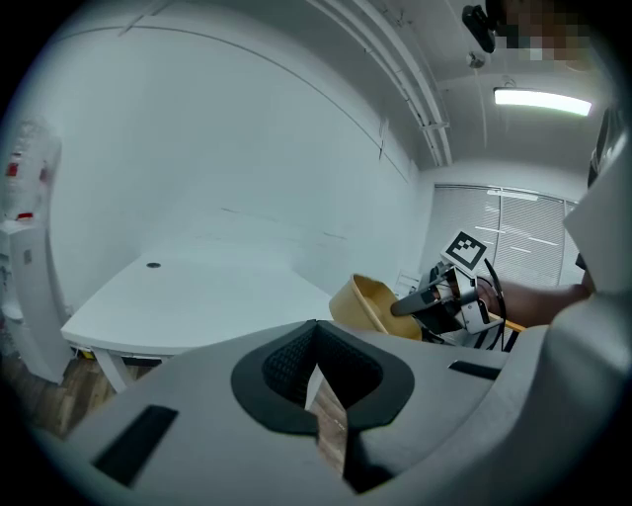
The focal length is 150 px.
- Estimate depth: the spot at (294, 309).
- 55 cm
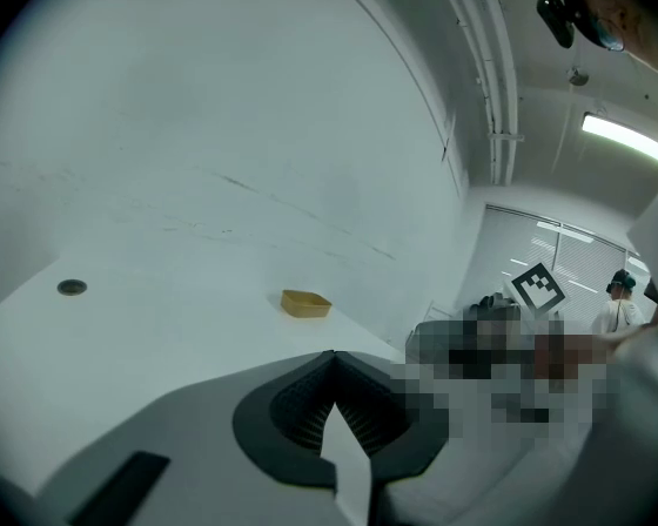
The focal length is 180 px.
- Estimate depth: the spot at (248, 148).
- 43 cm
